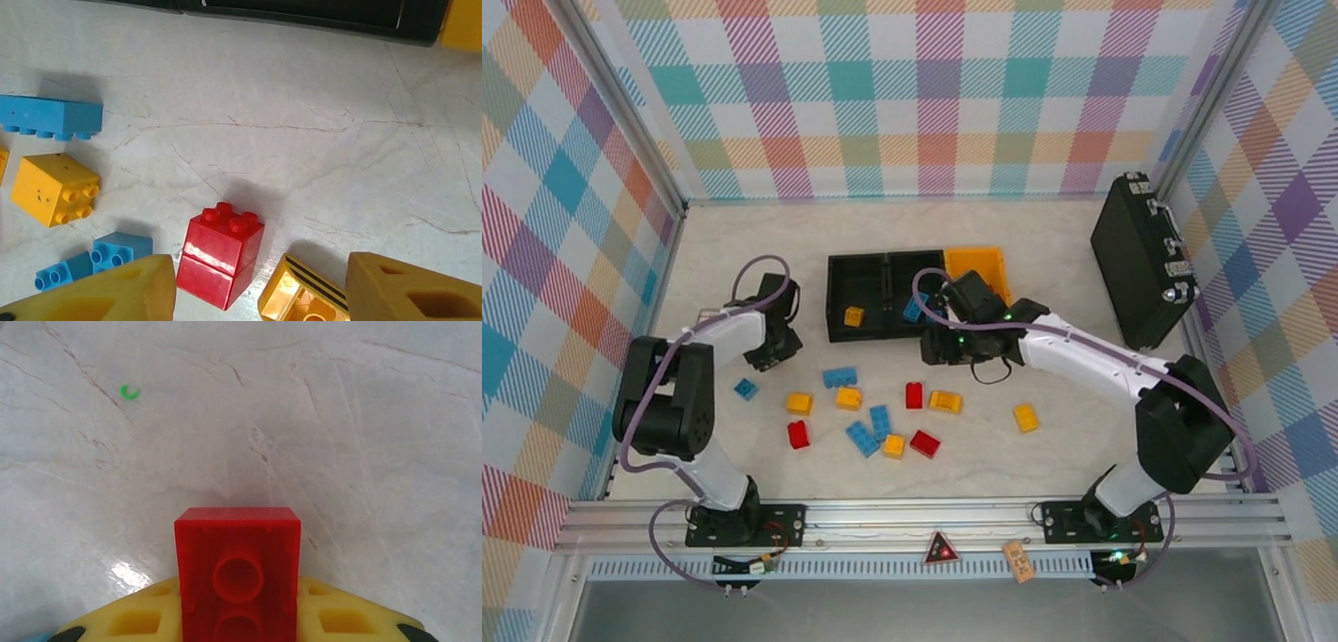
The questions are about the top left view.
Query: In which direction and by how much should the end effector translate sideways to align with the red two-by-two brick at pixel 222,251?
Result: About 1.7 cm to the left, I think.
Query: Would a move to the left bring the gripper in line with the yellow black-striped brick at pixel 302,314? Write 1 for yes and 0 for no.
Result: 0
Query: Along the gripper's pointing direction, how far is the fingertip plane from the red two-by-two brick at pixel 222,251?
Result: About 7.0 cm.
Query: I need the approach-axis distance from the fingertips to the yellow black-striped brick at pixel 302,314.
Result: 5.5 cm.
